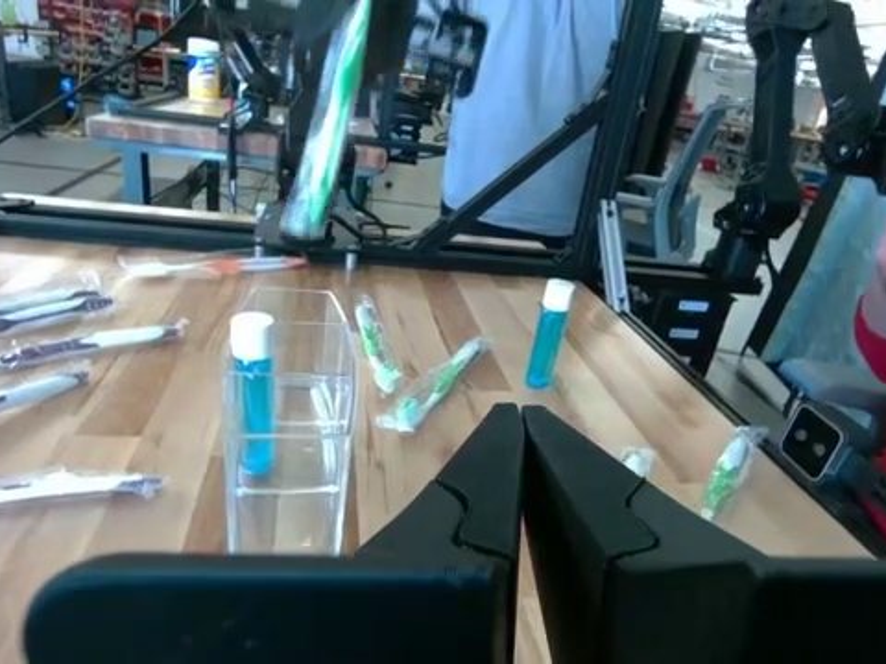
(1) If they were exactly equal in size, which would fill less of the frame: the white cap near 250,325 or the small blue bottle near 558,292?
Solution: the small blue bottle
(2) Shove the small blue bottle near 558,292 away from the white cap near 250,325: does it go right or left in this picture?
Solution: right
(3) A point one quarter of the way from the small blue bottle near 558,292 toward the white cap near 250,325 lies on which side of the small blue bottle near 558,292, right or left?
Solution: left
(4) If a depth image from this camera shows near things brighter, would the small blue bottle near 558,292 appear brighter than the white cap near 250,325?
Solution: no
